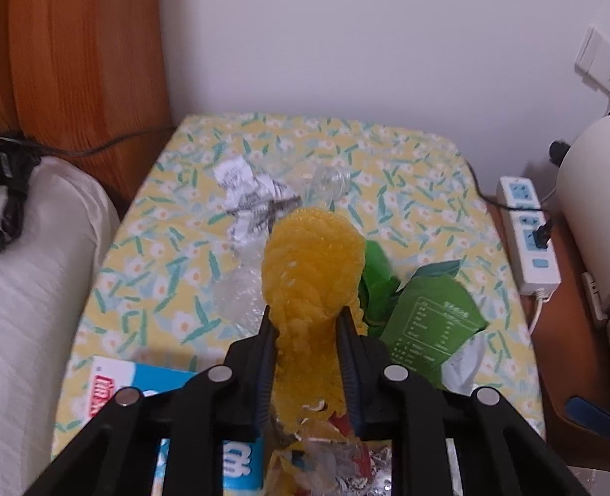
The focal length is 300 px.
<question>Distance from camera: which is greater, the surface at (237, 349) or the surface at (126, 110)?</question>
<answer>It's the surface at (126, 110).</answer>
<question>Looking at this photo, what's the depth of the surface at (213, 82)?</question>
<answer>It's roughly 369 mm from the lens.</answer>
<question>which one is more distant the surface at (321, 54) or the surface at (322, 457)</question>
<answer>The surface at (321, 54) sits farther back.</answer>
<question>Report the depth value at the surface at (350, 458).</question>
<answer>The camera is 129 mm from the surface at (350, 458).</answer>
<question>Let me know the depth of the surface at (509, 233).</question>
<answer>It's roughly 349 mm from the lens.</answer>
